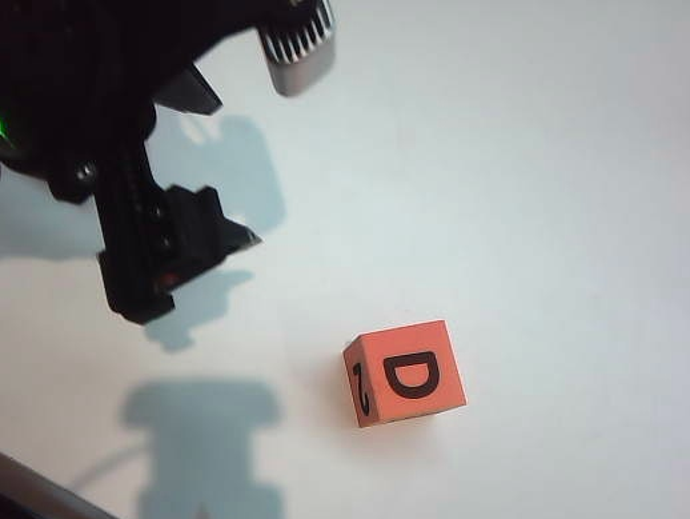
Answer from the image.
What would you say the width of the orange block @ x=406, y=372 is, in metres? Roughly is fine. Approx. 0.07 m.
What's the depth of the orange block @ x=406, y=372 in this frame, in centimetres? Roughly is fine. Approx. 34 cm.
